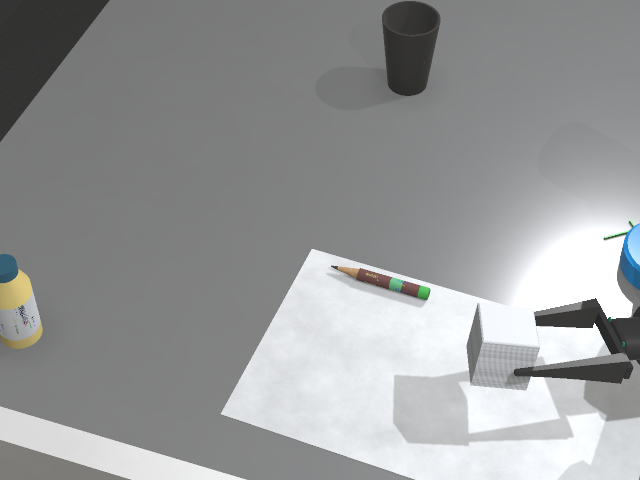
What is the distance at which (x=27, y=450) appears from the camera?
67.8 cm

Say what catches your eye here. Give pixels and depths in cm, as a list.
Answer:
- marker (386, 282): 141.6 cm

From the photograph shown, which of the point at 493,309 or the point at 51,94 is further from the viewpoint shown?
the point at 51,94

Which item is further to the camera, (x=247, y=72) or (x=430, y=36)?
(x=247, y=72)

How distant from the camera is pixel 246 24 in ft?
5.819

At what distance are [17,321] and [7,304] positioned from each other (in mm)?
30

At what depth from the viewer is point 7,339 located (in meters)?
1.359

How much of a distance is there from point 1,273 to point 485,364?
1.705 ft

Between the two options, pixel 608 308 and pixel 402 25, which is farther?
pixel 402 25

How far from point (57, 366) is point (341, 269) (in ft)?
1.117

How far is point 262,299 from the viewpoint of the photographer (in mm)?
1417

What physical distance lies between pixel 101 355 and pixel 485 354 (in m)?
0.462

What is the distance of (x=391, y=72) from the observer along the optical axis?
5.394 ft

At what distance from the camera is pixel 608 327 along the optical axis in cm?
117.6

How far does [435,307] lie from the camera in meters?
1.407

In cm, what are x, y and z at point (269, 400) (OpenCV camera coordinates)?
(-5.4, 17.2, 131.8)

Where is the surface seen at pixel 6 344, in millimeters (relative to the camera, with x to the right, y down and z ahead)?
(-349, 116, 1368)

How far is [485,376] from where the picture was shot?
44.79 inches
